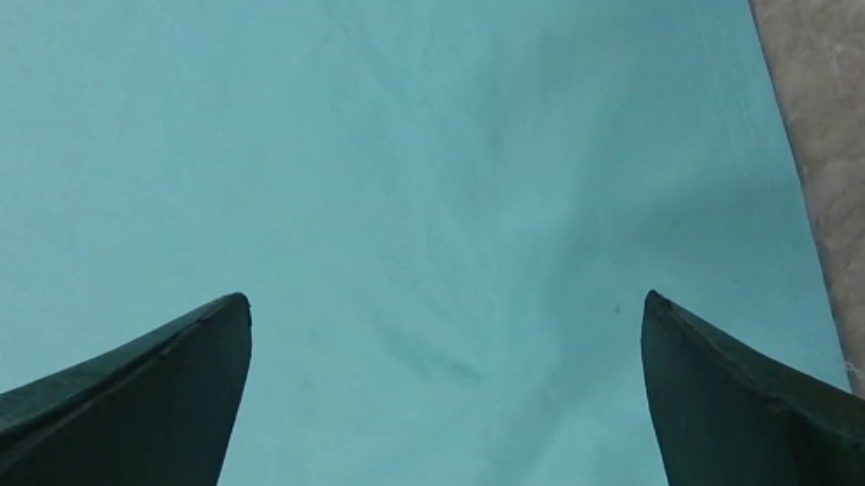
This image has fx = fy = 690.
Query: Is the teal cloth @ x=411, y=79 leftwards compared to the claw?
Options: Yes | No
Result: Yes
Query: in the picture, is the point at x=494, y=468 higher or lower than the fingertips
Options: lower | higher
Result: lower
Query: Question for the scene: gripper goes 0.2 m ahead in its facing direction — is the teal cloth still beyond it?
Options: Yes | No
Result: No
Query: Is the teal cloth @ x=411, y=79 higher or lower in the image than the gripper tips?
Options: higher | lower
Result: higher
